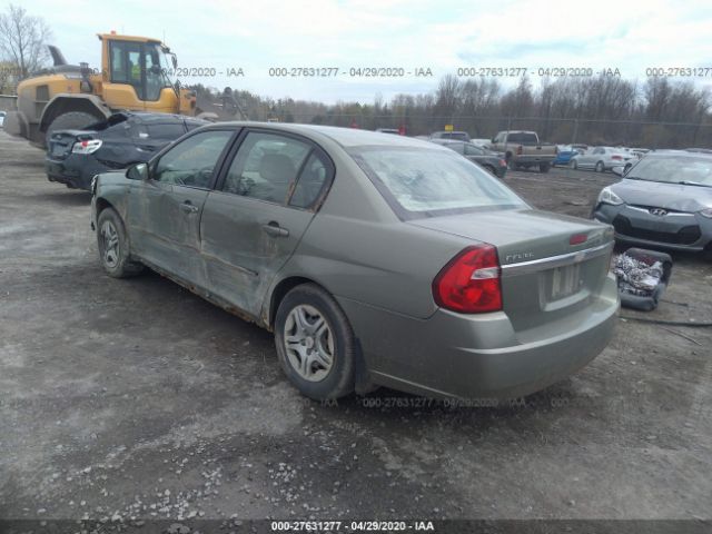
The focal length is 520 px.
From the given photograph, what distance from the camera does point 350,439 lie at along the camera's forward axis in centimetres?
273

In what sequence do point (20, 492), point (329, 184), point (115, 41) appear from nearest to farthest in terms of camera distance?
point (20, 492) < point (329, 184) < point (115, 41)

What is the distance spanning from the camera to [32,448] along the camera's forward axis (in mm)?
2527

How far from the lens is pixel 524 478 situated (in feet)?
8.23

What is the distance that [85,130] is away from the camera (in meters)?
9.23

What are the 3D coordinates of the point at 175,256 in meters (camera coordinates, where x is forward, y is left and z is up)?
(4.07, 1.41, 0.08)

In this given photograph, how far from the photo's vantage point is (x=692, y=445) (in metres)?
2.87

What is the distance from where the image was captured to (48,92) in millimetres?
13688

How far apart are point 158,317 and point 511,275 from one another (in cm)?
299

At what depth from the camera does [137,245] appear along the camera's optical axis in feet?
15.1

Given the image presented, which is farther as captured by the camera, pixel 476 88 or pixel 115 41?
pixel 476 88

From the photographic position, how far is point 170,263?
415cm

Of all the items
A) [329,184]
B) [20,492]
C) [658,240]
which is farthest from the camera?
[658,240]

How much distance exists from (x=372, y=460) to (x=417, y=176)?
167 cm

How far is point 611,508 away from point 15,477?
2.67 meters

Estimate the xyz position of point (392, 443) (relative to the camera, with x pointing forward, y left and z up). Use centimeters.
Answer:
(273, -19, -92)

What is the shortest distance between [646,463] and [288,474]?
1825mm

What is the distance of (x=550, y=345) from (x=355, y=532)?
127cm

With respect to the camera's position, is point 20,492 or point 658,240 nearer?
point 20,492

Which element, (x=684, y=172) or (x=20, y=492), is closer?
(x=20, y=492)

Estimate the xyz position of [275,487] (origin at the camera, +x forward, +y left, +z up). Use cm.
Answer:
(235, 36, -100)

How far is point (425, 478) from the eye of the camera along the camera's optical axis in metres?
2.47

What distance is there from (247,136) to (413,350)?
205 cm
